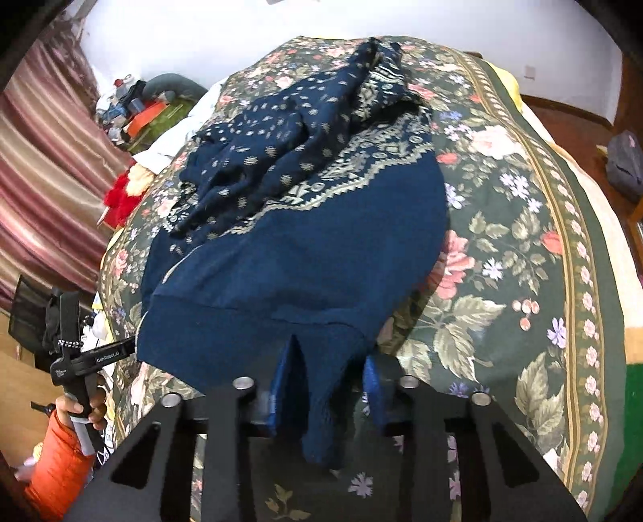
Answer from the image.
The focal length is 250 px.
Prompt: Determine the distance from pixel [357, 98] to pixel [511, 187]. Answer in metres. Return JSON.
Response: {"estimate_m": 0.202}

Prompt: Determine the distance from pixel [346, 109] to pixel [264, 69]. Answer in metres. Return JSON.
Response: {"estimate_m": 0.571}

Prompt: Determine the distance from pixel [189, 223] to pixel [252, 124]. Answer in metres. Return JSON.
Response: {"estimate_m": 0.199}

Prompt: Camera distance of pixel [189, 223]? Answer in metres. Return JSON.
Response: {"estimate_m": 0.252}

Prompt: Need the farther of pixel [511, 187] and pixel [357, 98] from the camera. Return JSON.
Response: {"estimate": "pixel [357, 98]"}

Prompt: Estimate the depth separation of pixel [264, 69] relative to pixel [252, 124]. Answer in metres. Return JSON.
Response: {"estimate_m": 0.219}

